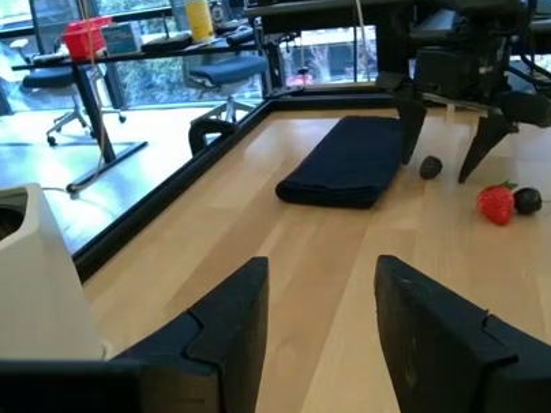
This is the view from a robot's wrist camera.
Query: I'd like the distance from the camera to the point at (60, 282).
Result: 24.4 cm
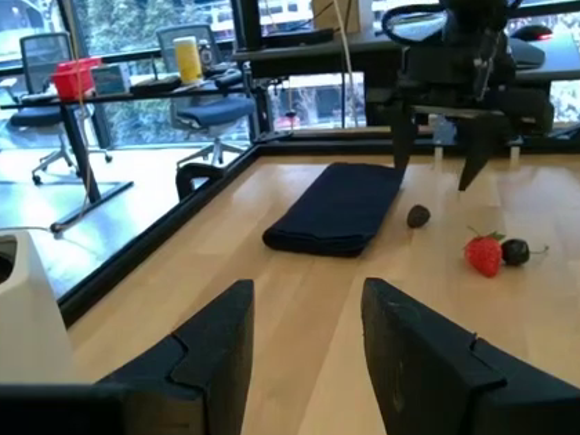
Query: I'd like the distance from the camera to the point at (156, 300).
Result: 42.4 cm
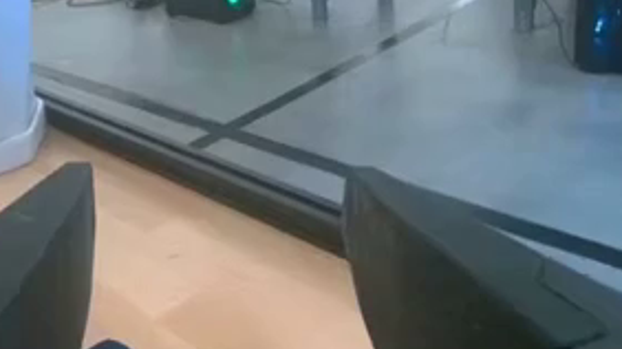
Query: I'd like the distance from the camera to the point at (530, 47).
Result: 267.7 cm
